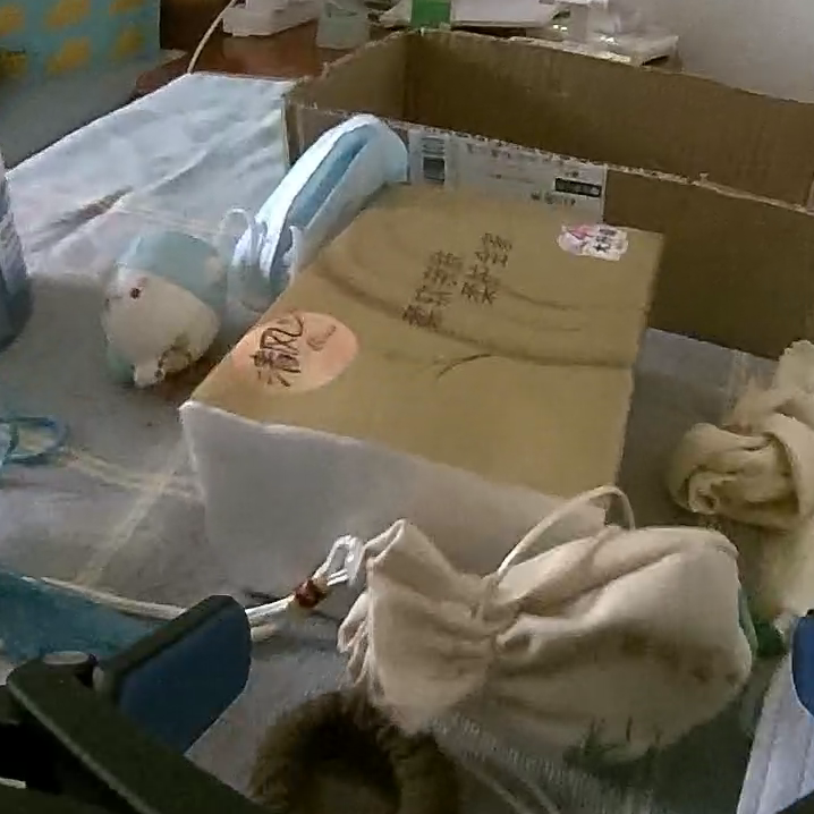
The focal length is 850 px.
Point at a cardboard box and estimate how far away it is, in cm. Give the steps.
Position in the image: (442, 371)
Edge pixels: (216, 366), (623, 437)
Size in the image = sqrt((623 - 216)^2 + (437 - 366)^2) = 413 px
Real size: about 9.3 cm
Distance from the camera = focal length * real size / size in the image = 850 * 9.3 / 413 = 19.1 cm
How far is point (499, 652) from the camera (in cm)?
13.6
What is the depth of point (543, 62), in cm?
39.9
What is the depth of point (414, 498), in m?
0.174
